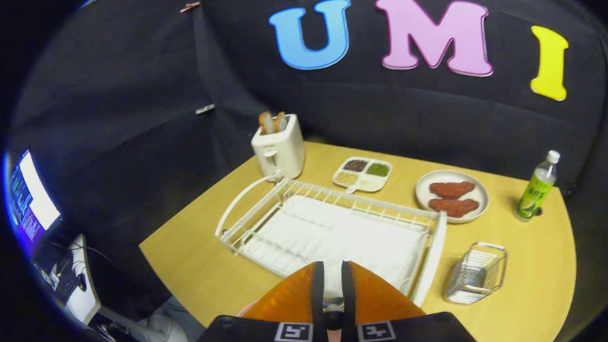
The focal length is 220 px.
- real distance the white toaster near 278,148 to the orange plate near 292,298: 0.553 m
- the orange plate near 292,298 distance to camera: 0.091 m
- point-to-point distance the round white plate near 451,196–the spot at pixel 189,155: 1.111 m
- Euclidean distance the spot at pixel 199,135 to the spot at pixel 227,56: 0.469 m
- range to the white toaster near 278,148: 0.622 m
